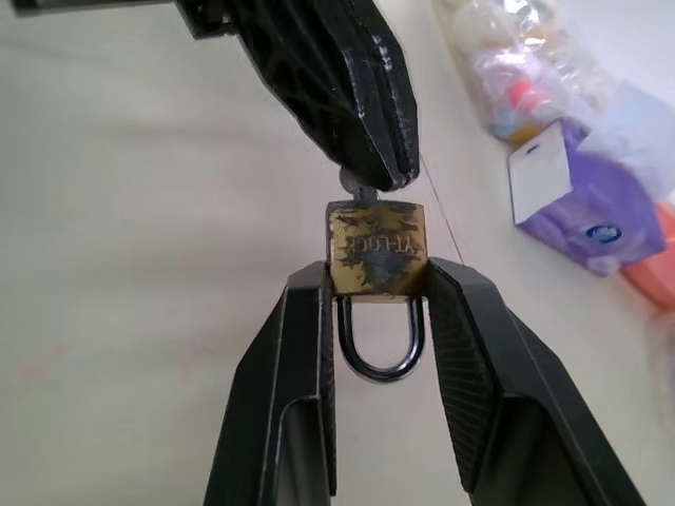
Q: At what distance from the camera does the key at <358, 191> appear? In metres, please. Leave out the unit.
A: 0.107
Q: So how far away from us is the spot at <324, 136> in this picture? In metres, please. Leave out the unit.
A: 0.107
Q: Tell me how far into the scene the spot at <644, 256> sits, measured from the camera. In metres, please. Leave out the unit.
A: 0.349
Q: Depth reading at the spot at <390, 171>? In metres, please. Leave out the unit.
A: 0.101
Q: Depth to the spot at <450, 346>, please. In metres, please. Leave out the unit.
A: 0.078
